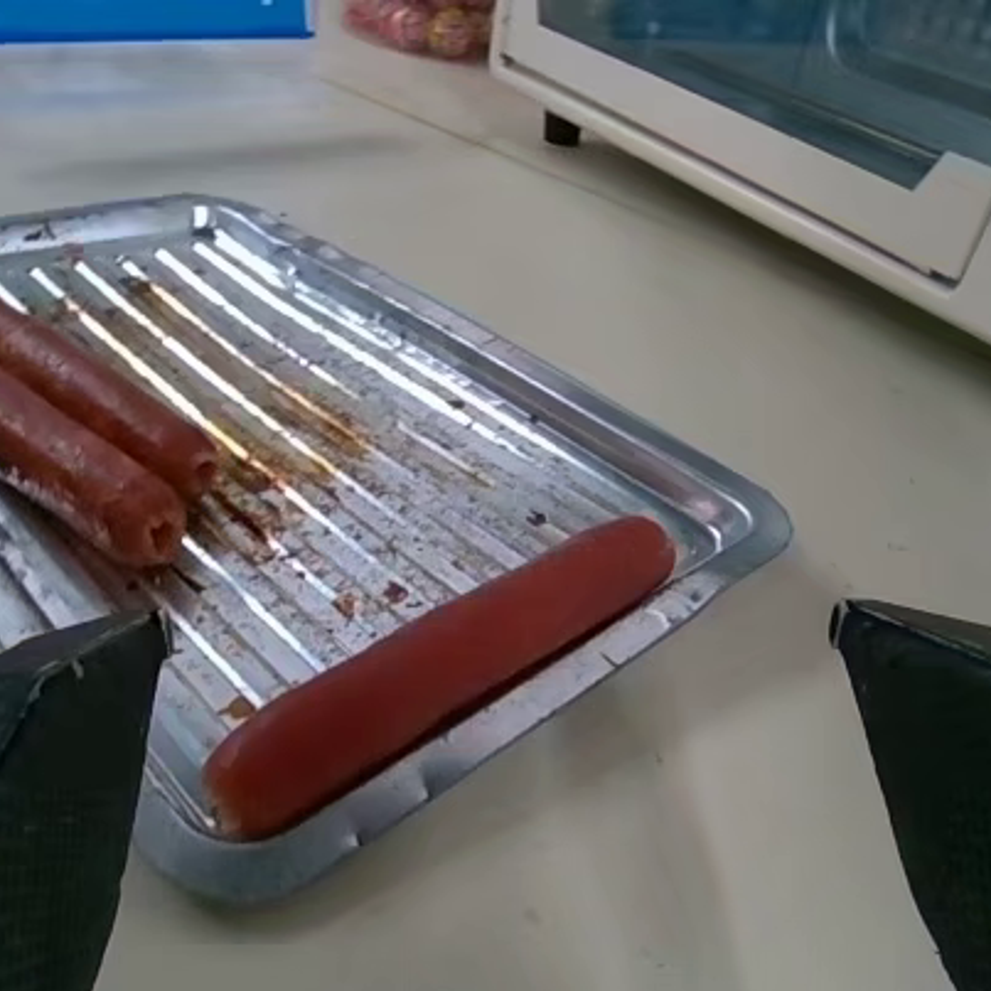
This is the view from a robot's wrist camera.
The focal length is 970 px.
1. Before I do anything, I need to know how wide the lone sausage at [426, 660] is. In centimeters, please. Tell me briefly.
Measured across, the lone sausage at [426, 660] comes to 1.7 cm.
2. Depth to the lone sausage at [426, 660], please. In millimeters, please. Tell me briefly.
The lone sausage at [426, 660] sits 145 mm from the camera.
